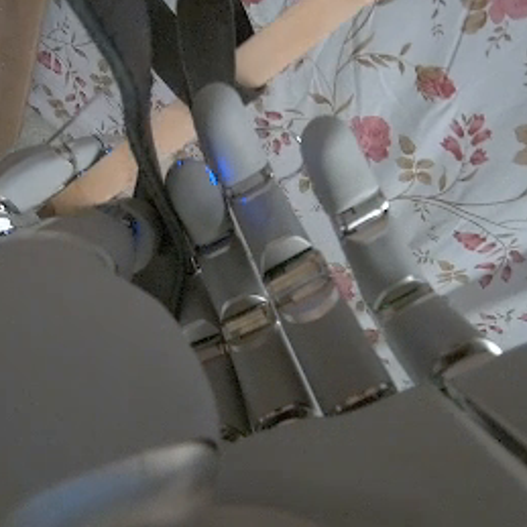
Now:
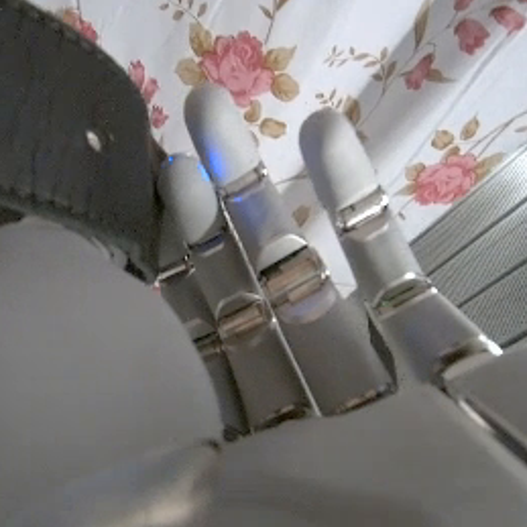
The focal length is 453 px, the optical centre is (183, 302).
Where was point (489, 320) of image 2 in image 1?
out of view
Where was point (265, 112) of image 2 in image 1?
out of view
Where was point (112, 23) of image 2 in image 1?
[473, 84]
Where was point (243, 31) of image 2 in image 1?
out of view
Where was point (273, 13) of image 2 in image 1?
out of view
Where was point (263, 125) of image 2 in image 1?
out of view
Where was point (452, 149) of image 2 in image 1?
out of view
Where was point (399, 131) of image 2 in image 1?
out of view
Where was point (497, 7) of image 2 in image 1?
out of view
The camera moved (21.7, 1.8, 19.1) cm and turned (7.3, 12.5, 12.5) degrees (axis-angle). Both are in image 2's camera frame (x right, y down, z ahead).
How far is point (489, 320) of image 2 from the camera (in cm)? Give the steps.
Same point in image 1: out of view, so can't triangulate
Estimated depth ≈ 122.5 cm
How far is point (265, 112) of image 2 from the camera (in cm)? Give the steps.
Same point in image 1: out of view, so can't triangulate
Estimated depth ≈ 40.0 cm
